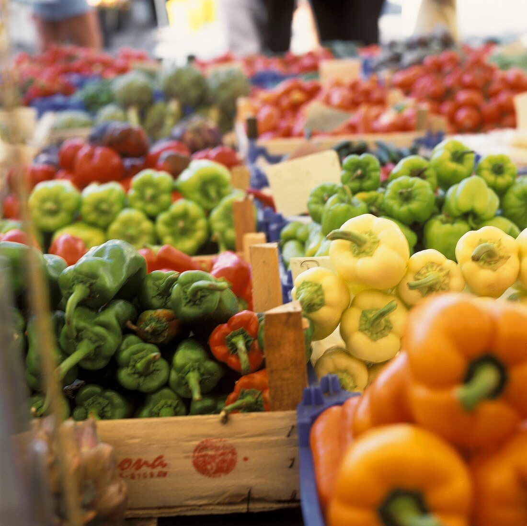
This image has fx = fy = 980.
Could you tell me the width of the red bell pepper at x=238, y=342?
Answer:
0.073 metres
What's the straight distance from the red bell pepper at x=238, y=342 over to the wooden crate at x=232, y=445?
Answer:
0.120 metres
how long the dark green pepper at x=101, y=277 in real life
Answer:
0.106 metres
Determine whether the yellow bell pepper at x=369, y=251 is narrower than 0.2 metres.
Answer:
Yep
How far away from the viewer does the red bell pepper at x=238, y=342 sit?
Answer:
1.164 metres
